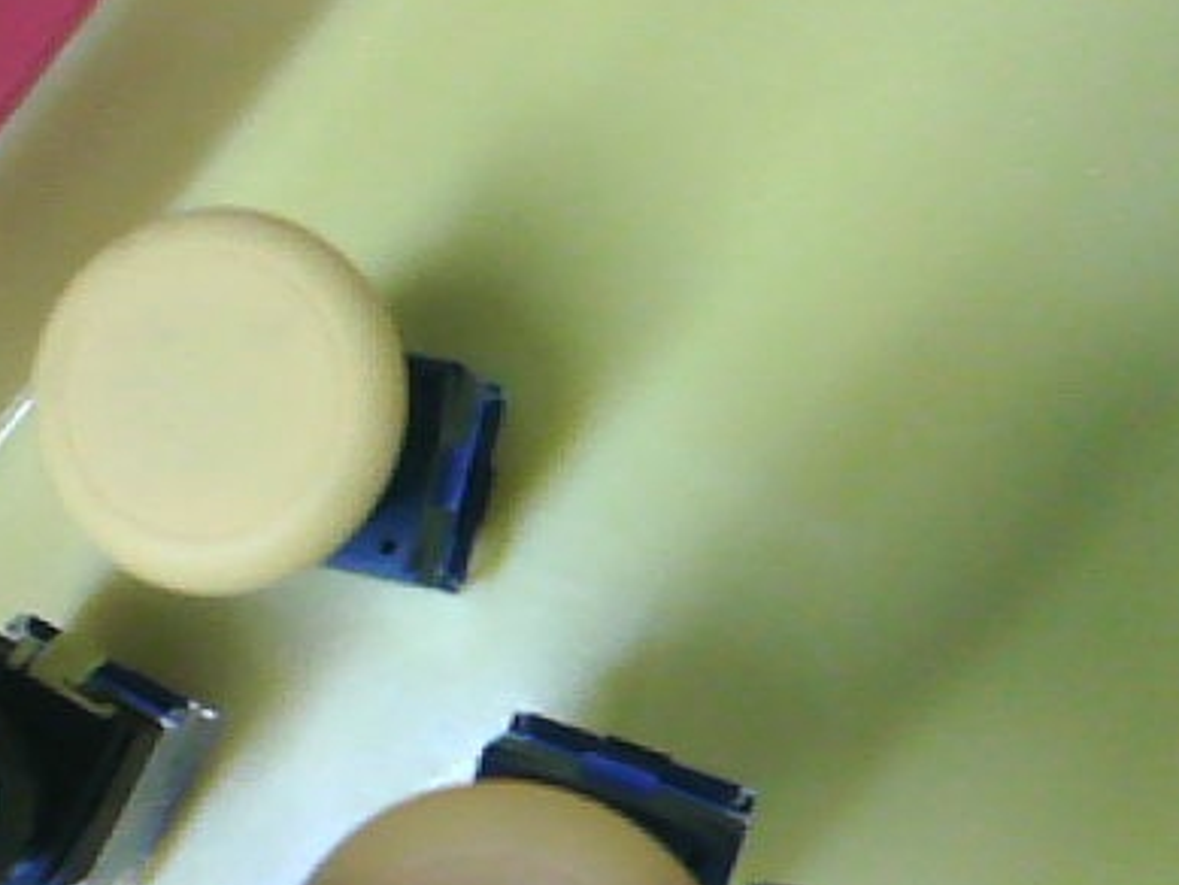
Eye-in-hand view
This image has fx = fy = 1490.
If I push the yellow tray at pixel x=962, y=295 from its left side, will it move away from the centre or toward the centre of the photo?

Away from the centre

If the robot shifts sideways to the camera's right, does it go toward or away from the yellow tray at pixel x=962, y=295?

Toward

